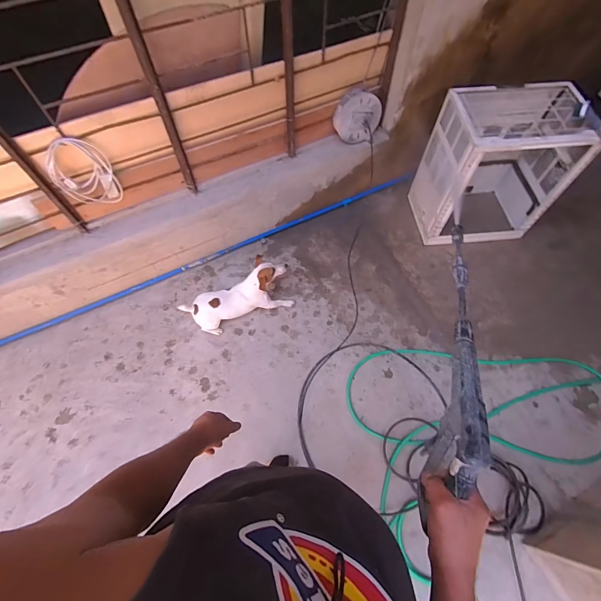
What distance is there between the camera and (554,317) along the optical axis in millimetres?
1673

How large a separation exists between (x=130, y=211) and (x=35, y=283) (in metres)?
0.54

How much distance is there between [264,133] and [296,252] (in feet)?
2.11

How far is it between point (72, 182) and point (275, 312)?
1022 millimetres

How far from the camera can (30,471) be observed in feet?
4.54

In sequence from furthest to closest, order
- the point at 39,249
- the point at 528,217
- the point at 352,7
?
the point at 528,217 → the point at 39,249 → the point at 352,7

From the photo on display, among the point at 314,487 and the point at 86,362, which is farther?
the point at 86,362

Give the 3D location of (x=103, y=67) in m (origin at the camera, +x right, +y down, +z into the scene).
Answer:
(-0.642, -0.759, 1.082)

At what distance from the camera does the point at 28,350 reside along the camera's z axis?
1631 millimetres

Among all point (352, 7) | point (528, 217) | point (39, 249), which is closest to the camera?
point (352, 7)

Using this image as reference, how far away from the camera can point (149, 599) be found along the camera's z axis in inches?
7.19

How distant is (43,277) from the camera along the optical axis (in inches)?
59.95

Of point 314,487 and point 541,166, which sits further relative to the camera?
point 541,166

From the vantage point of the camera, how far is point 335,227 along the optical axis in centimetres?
198.1

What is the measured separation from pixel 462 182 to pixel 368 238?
0.60m

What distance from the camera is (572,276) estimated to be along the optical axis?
5.431ft

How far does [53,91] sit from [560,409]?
236.9 centimetres

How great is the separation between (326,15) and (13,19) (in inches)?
38.22

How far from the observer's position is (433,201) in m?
1.76

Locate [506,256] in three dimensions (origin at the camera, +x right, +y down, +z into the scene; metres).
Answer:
(1.134, -0.242, 1.828)

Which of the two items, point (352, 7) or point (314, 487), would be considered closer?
point (314, 487)

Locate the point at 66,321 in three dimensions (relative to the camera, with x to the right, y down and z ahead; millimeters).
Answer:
(-1192, 109, 1691)

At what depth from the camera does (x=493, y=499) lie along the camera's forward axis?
1.31 meters
